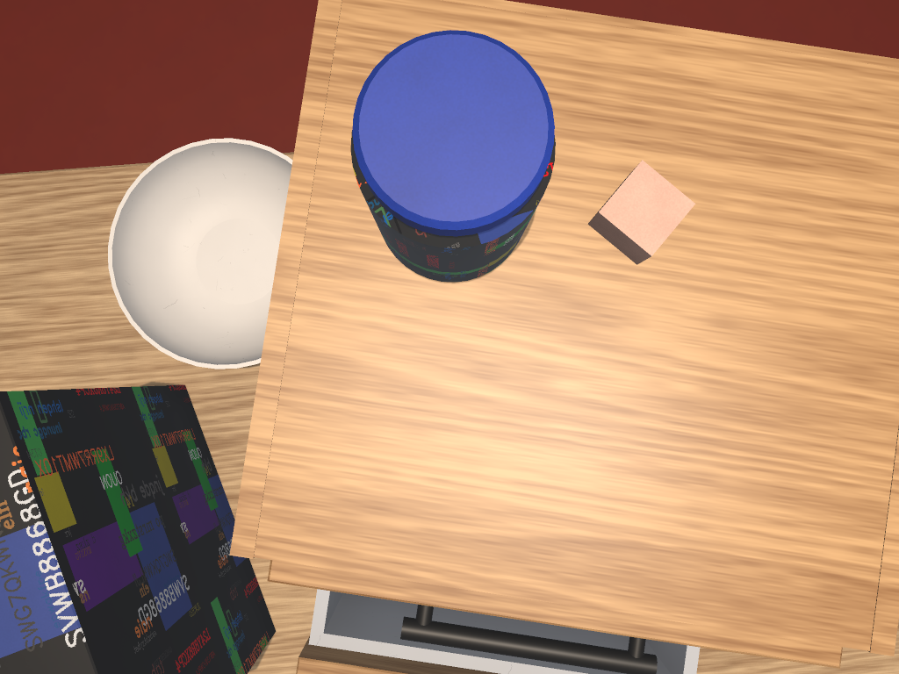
Prompt: Say how far the jar at (453, 152) is from the point at (844, 198).
A. 20 cm B. 41 cm C. 82 cm D. 164 cm
Response: A

Prompt: What depth would a depth sensor at the camera report for the jar at (453, 152)?
A. 24 cm B. 17 cm
Response: A

Prompt: The bowl at (202, 250) vs the block at (641, 213): is the first one nearer the camera?
A. Yes B. No
Response: B

Prompt: Looking at this photo, is the point at (844, 198) farther from the camera than the point at (298, 89)?
A. Yes B. No
Response: B

